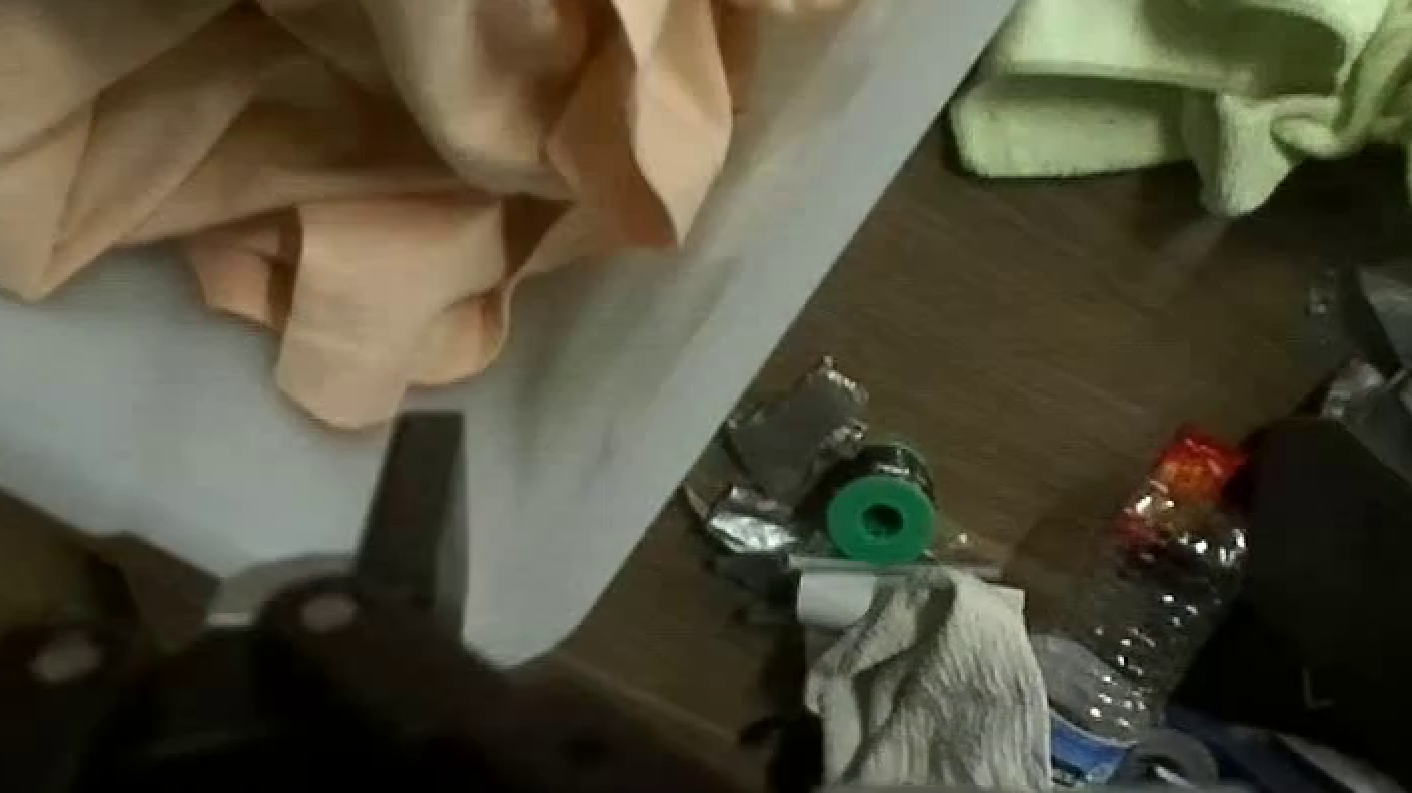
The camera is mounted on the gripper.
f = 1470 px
Q: Give the true size of the plastic bottle at column 1164, row 579 along its longest axis. (in mm) No need to be exact. Tell me briefly.
A: Probably 161 millimeters.
